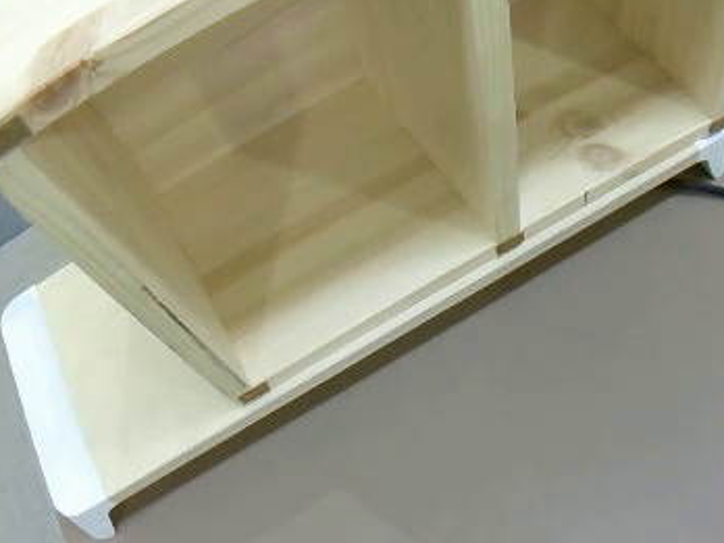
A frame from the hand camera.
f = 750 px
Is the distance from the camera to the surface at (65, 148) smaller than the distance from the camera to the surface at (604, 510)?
Yes
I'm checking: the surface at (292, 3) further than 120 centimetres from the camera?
No
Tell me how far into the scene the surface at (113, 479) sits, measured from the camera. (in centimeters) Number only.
46.9
